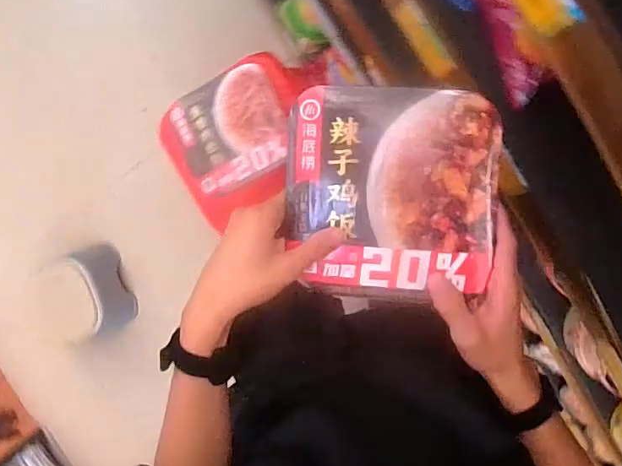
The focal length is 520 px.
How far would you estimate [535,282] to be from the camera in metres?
0.769

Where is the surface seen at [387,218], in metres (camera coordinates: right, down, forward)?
(0.061, -0.011, 0.412)

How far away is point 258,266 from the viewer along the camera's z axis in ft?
1.322

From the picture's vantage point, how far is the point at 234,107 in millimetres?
791

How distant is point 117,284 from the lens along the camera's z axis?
1.440 meters

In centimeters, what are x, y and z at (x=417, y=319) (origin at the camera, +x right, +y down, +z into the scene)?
(11.0, 9.1, 53.1)

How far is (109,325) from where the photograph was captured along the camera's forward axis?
1410 mm

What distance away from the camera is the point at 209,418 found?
418 mm

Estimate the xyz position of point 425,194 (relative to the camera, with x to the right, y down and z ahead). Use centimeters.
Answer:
(9.0, -3.0, 40.0)

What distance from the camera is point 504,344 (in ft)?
1.287

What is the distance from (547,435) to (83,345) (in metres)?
1.334

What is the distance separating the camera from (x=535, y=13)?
27.6 cm

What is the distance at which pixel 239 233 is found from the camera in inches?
16.04
